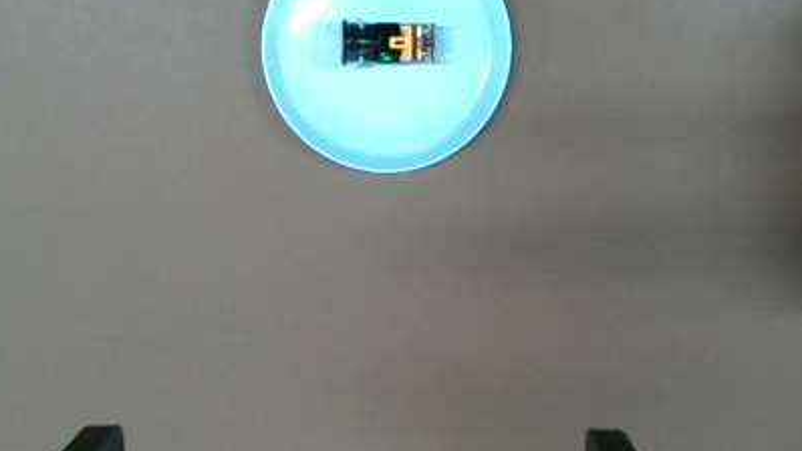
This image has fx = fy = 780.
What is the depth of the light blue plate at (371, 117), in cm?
58.5
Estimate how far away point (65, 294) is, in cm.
62.8
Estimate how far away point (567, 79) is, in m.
0.604
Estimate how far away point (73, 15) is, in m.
0.594
